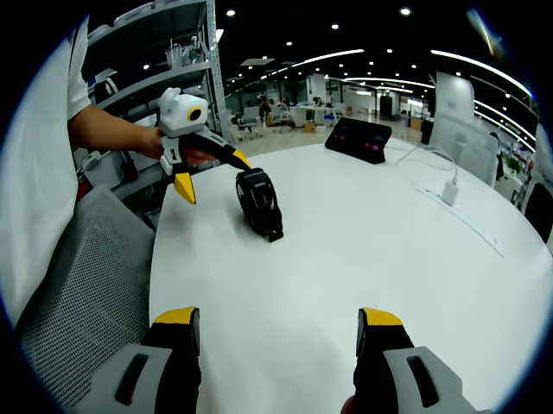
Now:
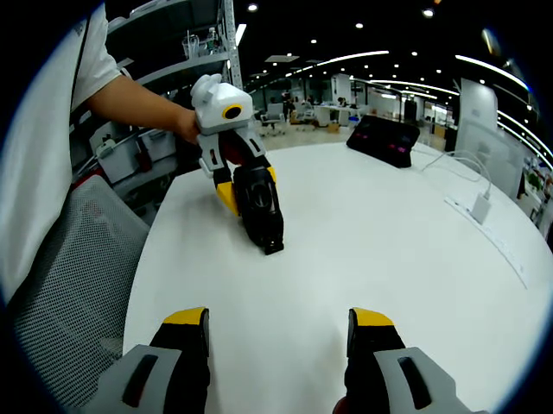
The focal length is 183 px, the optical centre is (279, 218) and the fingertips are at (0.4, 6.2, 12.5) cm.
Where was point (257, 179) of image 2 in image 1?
[258, 182]
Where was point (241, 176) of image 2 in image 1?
[244, 179]
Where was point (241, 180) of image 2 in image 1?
[243, 181]
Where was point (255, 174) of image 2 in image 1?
[256, 178]
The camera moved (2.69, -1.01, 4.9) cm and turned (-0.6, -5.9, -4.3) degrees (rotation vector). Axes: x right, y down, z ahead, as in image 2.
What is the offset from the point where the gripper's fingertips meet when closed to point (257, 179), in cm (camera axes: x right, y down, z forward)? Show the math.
Same point in image 1: (258, 182)
Lens distortion: small
Corrected for the turn = (258, 182) rotated by (0.6, 5.9, 4.3) degrees = (280, 179)
Disparity in x = 280 - 257 = 23 px
Pixels from centre = 280 - 279 = 1 px
Depth = (focal length · move right - pixels from centre · move ahead) / disparity = (183 · 2.69 - 1 · 4.9) / 23 = (492.27 - 4.9) / 23 = 487.37 / 23 = 21.2 cm
Right of the camera = (x - centre x) · depth / focal length = (257 - 279) · 21.2 / 183 = -2.5 cm
Down from the camera = (y - centre y) · depth / focal length = (179 - 218) · 21.2 / 183 = -4.5 cm
From the fingertips = (right, down, depth) - fingertips = (-2.5, -4.5, 21.2) - (0.4, 6.2, 12.5) = (-2.9, -10.7, 8.7) cm
Would closing now pinch that exact spot? no
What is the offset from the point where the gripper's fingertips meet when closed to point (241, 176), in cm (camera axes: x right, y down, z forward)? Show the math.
Same point in image 1: (244, 179)
Lens distortion: small
Corrected for the turn = (244, 179) rotated by (0.6, 5.9, 4.3) degrees = (266, 176)
Disparity in x = 266 - 241 = 25 px
Pixels from centre = 266 - 279 = -13 px
Depth = (focal length · move right - pixels from centre · move ahead) / disparity = (183 · 2.69 - (-13) · 4.9) / 25 = (492.27 - (-63.7)) / 25 = 555.97 / 25 = 22.2 cm
Right of the camera ≈ -4.7 cm
Down from the camera ≈ -5.4 cm
From the fingertips = (right, down, depth) - fingertips = (-4.7, -5.4, 22.2) - (0.4, 6.2, 12.5) = (-5.1, -11.6, 9.7) cm
Would closing now pinch that exact spot? no
